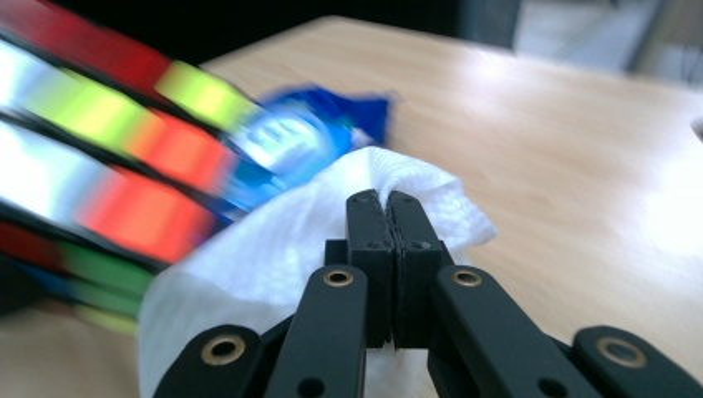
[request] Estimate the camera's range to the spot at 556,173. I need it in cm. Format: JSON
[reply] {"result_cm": 27.8}
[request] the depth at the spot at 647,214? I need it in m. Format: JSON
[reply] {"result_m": 0.240}
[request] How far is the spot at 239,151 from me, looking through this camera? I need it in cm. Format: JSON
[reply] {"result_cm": 26.0}
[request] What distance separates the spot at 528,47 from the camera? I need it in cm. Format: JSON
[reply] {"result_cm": 209.3}
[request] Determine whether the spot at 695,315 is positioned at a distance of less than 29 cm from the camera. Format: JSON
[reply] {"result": true}
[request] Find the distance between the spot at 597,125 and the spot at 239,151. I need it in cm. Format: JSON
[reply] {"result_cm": 31.0}
